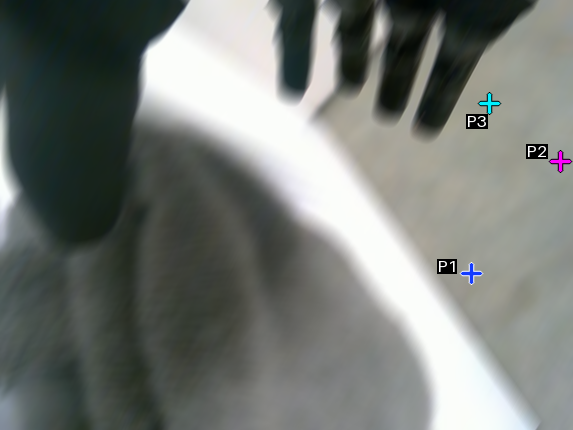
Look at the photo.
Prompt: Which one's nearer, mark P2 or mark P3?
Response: Mark P2 is closer.

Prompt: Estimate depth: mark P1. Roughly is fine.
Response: Roughly 590mm.

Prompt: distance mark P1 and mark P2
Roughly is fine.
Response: Estimated: 219mm.

